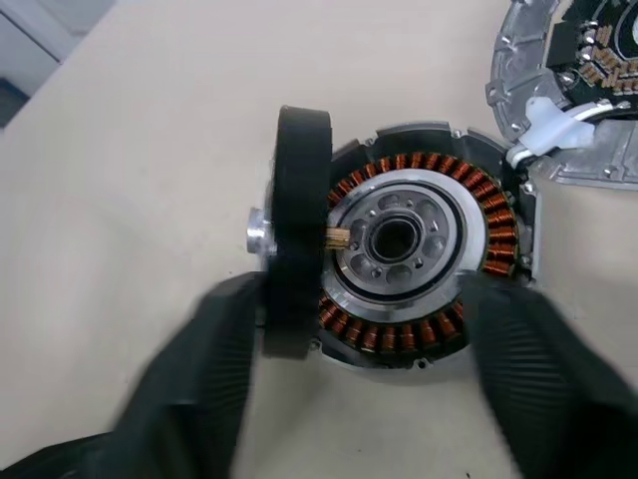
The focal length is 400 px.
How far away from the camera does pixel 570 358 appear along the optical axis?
0.065 meters

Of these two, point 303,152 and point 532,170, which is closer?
point 303,152

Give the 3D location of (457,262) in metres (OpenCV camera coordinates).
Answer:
(0.043, 0.007, 0.118)

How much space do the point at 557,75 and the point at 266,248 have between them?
0.338 feet

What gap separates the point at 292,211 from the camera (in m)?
0.097

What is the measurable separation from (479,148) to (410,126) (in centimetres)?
2.7

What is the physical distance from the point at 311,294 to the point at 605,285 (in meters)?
0.093

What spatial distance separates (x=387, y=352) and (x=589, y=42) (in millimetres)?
110

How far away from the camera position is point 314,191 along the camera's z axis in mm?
100

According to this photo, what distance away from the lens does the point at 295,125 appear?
0.347 feet

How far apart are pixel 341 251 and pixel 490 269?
48 mm

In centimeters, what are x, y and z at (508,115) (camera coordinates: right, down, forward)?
(6.2, -4.0, 12.5)

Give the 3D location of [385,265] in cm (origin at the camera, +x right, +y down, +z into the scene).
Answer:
(2.3, 0.9, 12.8)

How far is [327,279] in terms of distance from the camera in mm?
135

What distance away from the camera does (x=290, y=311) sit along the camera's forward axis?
97 millimetres

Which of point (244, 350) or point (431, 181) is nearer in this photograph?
point (244, 350)

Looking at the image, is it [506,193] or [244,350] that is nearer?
[244,350]

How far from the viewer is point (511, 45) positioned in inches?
5.00

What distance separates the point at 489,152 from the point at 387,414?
93 mm

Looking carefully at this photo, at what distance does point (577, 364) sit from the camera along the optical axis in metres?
0.064

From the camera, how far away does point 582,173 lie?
121 millimetres
